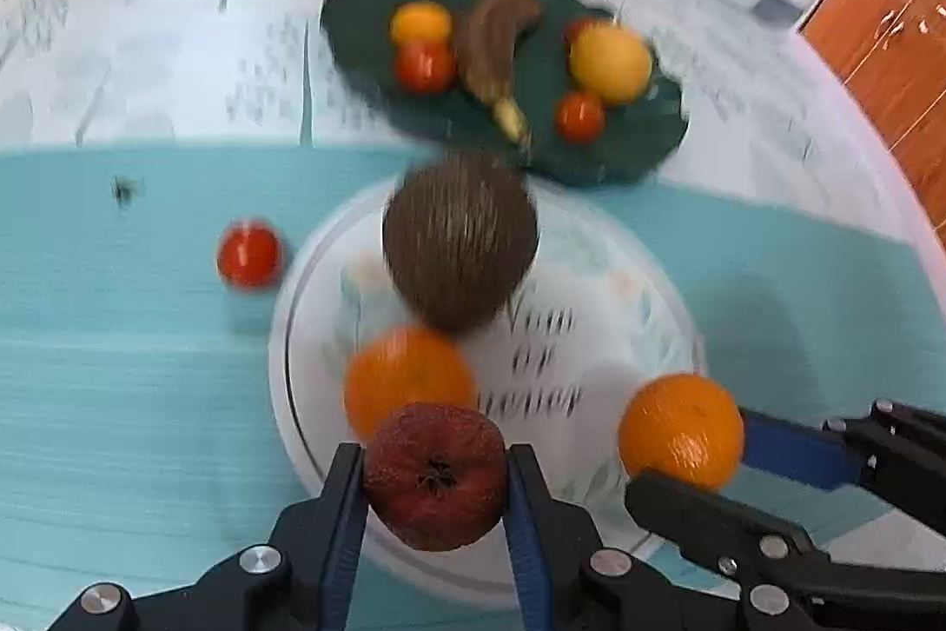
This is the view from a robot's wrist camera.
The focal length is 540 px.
Since the tomato @ (249, 257) won't move, the rough brown avocado must go to the left in the image to meet it.
Horizontal move in the image needed to bring the rough brown avocado to the dark green plate @ (651, 142): right.
Left/right direction to push the wrinkled dark red fruit @ (434, 494) to the dark green plate @ (651, 142): right.
In distance from the camera, the dark green plate @ (651, 142) compared with the tomato @ (249, 257) is farther.
Sliding the dark green plate @ (651, 142) over to the rough brown avocado would move it in the image in this vertical direction: down.
The vertical direction in the picture that takes the dark green plate @ (651, 142) to the wrinkled dark red fruit @ (434, 494) is down.
The depth of the tomato @ (249, 257) relative to the wrinkled dark red fruit @ (434, 494), from the camera's perspective: farther.
